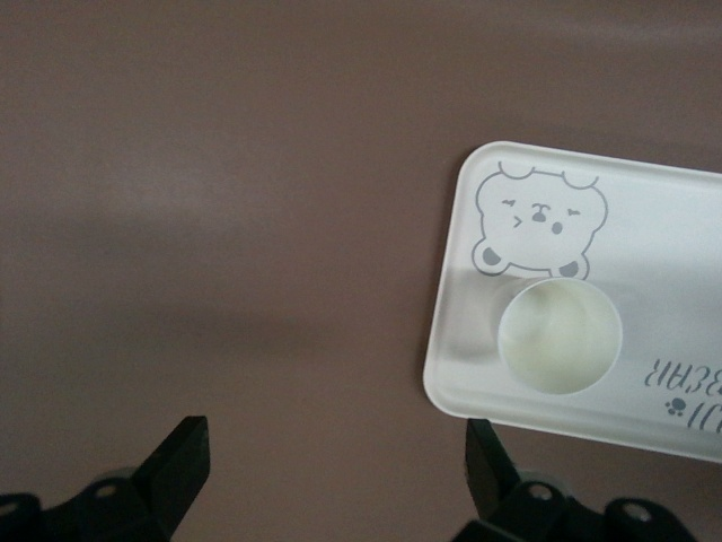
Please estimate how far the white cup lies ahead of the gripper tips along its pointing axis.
19.0 cm.
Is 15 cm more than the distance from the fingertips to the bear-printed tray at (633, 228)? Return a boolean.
False
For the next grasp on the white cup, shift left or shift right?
Right.
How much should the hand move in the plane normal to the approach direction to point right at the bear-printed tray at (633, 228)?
22.2 cm to the right / 8.3 cm up.
